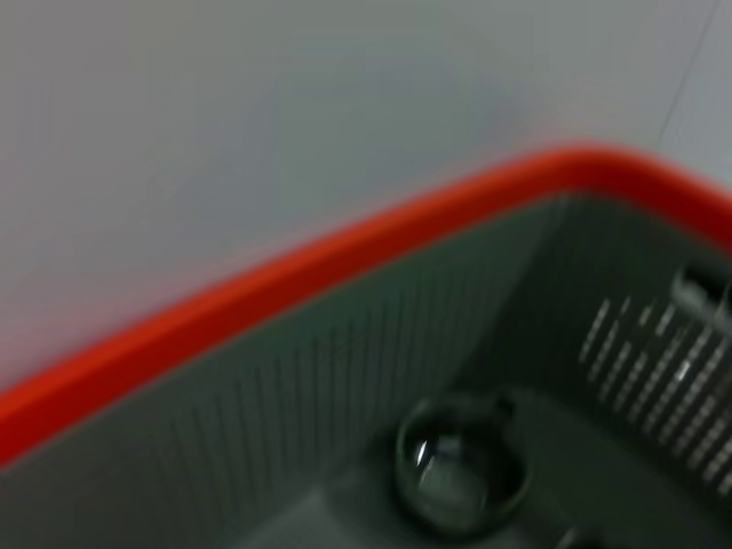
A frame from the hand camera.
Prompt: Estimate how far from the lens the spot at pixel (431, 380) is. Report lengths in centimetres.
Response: It's 41.2 centimetres away.

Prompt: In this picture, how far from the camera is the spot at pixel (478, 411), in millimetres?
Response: The camera is 407 millimetres from the spot at pixel (478, 411).

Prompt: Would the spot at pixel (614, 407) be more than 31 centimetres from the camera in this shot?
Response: yes

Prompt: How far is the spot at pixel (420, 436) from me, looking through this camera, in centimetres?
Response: Around 40.7 centimetres.

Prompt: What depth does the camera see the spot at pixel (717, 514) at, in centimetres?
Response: I'd estimate 39.2 centimetres.

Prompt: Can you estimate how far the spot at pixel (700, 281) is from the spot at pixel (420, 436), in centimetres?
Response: I'd say 17.1 centimetres.

